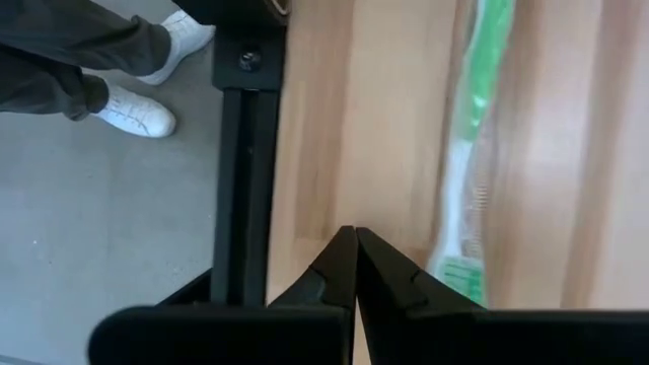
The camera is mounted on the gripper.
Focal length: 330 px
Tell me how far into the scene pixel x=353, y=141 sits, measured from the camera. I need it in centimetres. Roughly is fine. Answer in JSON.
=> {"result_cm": 11}
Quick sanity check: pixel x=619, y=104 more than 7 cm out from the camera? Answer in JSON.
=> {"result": true}
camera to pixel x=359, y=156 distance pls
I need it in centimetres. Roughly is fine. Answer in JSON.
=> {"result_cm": 11}
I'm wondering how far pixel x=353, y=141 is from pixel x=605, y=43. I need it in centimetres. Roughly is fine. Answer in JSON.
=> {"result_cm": 8}
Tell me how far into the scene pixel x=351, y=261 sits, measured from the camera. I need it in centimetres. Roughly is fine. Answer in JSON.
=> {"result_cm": 8}
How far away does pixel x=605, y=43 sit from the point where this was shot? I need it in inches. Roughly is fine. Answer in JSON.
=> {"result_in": 4}
